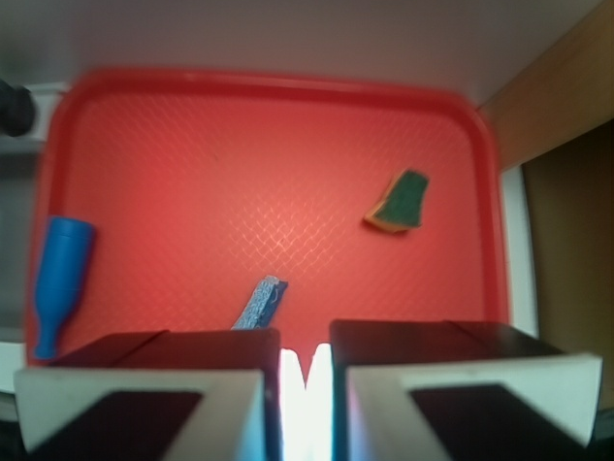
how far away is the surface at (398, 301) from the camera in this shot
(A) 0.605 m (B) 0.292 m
(B)
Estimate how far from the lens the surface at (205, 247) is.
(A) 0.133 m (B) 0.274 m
(B)
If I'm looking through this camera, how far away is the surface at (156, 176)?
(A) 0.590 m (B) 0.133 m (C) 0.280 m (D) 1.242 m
(C)
